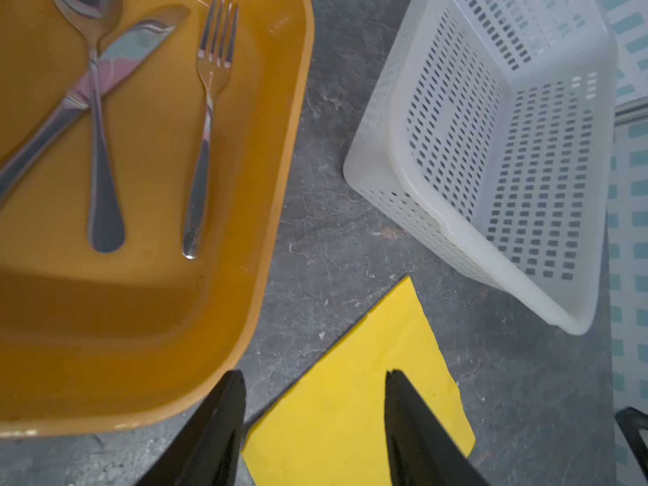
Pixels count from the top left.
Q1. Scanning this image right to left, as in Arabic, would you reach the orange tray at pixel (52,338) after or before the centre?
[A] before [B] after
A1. B

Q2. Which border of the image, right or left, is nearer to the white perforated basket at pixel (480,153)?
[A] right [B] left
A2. A

